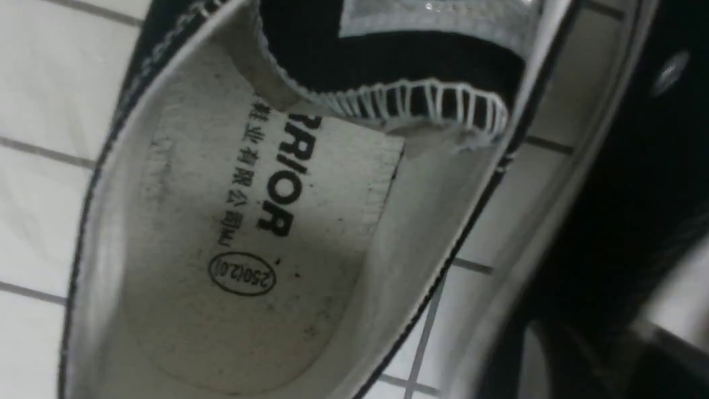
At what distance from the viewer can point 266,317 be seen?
16.0 cm

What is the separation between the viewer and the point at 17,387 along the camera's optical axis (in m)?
0.17

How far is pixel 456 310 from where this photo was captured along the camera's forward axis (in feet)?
0.59

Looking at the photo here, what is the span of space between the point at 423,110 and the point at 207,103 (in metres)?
0.08

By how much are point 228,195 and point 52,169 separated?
0.05 meters

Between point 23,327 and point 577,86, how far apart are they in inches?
6.73

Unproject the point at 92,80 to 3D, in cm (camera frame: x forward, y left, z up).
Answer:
(16.5, 7.1, 3.2)

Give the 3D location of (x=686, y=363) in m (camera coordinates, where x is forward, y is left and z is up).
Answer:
(0.100, -0.054, -0.027)

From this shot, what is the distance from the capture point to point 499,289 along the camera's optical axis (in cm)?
18.0

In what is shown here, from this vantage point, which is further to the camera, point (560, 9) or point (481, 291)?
point (481, 291)

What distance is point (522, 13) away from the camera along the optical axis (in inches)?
3.41

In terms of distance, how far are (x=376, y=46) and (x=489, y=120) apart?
0.067 ft

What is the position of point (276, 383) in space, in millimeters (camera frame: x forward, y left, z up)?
(161, 21, -49)

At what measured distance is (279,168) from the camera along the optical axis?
15.7 centimetres

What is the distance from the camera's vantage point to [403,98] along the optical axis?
91 mm

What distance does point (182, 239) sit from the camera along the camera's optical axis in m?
0.16

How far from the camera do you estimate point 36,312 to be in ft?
0.56

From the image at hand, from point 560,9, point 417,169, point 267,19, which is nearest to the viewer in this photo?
point 560,9

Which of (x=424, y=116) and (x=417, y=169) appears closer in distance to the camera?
(x=424, y=116)

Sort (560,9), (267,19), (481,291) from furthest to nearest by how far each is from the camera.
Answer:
(481,291) → (267,19) → (560,9)

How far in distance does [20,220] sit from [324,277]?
0.09 meters

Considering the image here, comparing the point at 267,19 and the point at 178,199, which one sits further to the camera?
the point at 178,199

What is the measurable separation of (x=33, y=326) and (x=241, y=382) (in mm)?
64
